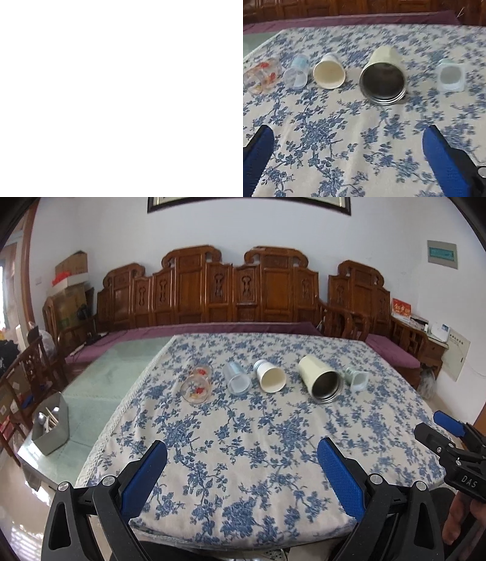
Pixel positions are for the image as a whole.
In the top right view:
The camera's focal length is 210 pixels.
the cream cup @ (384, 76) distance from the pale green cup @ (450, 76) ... 14.3 cm
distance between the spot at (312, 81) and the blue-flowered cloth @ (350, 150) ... 24.8 cm
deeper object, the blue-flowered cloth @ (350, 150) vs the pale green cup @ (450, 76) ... the pale green cup
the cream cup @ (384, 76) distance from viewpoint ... 42.4 cm
